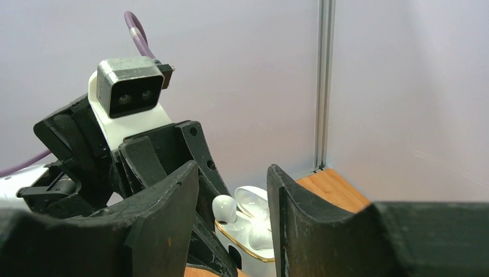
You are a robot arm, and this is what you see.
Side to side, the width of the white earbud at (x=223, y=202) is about 16 millimetres.
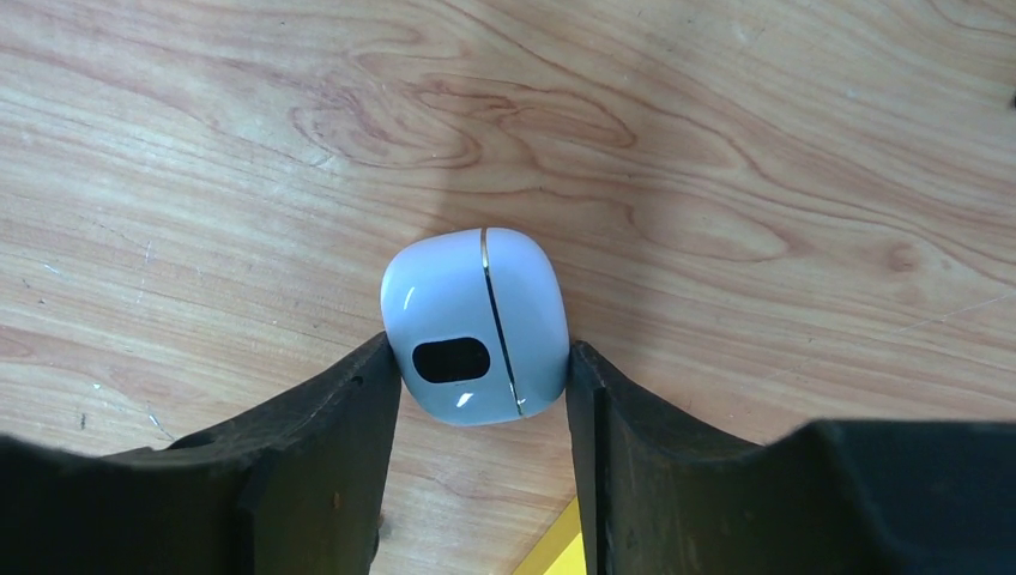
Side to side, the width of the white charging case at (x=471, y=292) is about 45 millimetres.
